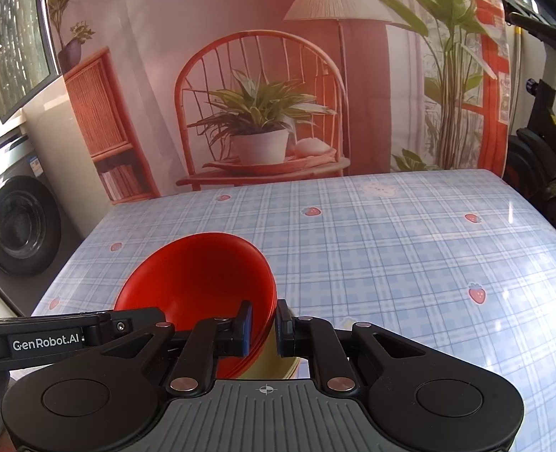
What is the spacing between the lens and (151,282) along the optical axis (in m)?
0.172

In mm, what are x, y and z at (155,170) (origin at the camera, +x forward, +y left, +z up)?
(676, 337, 157)

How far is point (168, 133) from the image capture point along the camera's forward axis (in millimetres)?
618

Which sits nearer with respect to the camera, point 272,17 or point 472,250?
point 472,250

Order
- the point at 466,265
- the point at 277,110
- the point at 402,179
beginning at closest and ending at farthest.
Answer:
1. the point at 466,265
2. the point at 402,179
3. the point at 277,110

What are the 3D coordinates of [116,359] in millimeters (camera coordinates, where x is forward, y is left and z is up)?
(57, 44, -36)

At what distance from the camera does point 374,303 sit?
26.4 cm

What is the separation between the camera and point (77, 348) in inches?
3.30

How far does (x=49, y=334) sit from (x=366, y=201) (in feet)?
1.425

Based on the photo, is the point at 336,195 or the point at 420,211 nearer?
the point at 420,211

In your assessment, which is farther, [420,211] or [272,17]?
[272,17]

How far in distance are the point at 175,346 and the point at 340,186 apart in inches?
17.25

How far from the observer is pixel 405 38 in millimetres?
444

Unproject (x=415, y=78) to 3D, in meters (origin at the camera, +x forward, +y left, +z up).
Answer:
(0.503, -0.329, 0.354)

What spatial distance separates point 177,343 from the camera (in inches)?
3.15

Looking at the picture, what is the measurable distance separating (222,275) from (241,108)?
509 mm

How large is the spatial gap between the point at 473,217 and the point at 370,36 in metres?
0.428

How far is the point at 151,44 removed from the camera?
0.469 m

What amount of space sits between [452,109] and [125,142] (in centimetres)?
86.7

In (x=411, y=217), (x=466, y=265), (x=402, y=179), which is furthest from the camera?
(x=402, y=179)

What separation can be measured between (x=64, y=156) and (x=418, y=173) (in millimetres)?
1455

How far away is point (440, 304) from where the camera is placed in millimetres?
243

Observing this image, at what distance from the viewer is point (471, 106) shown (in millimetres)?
506
